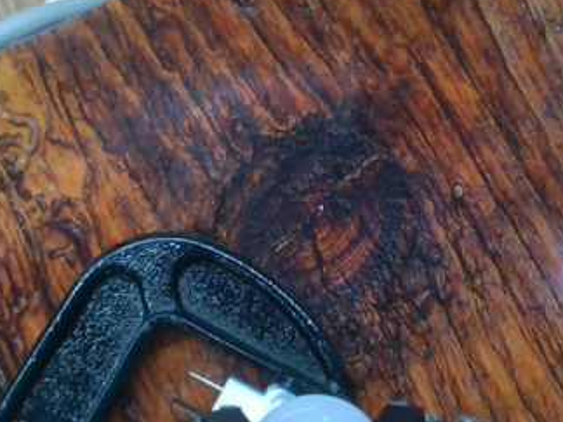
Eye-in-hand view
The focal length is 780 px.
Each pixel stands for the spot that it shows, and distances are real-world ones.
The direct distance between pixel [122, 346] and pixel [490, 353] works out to 17.3 centimeters.
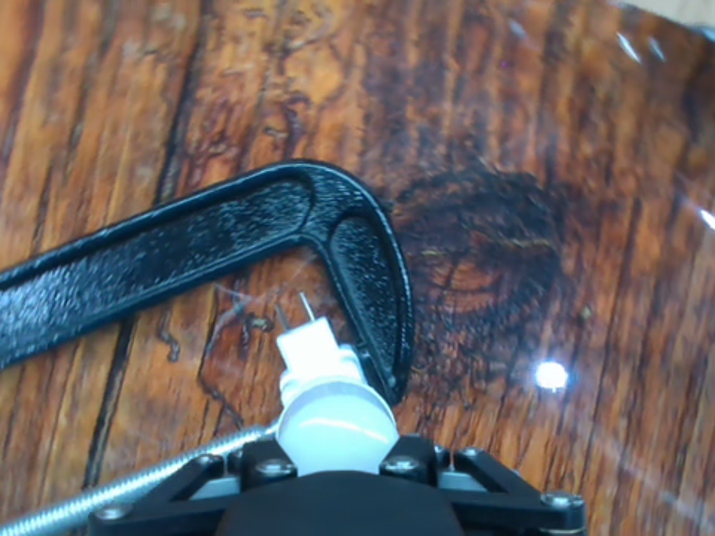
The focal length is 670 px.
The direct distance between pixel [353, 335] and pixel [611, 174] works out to 16.2 centimeters.
